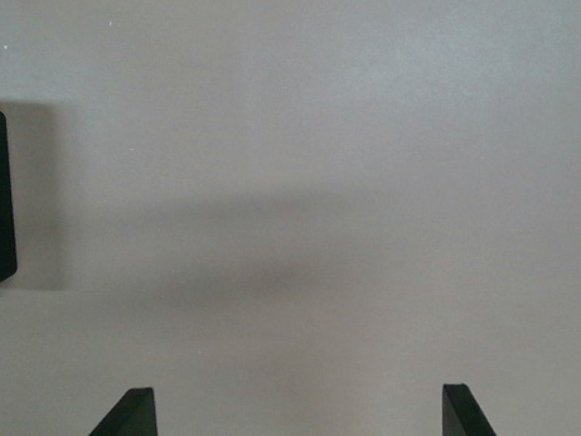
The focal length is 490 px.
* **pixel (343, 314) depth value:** 65 cm.
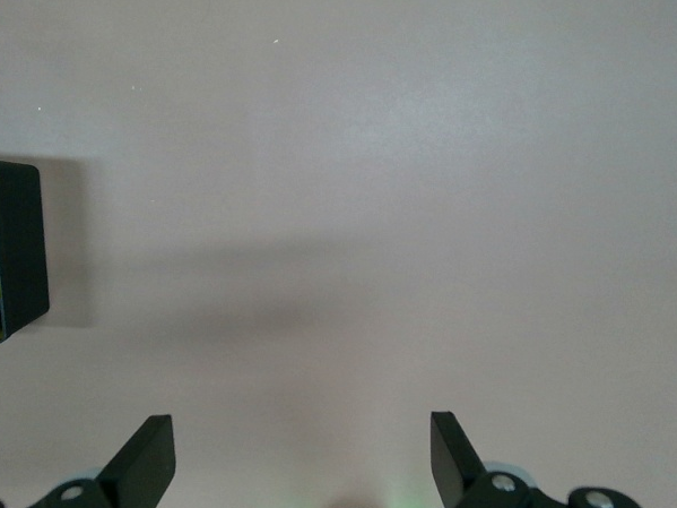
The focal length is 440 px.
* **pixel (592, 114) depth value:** 58 cm.
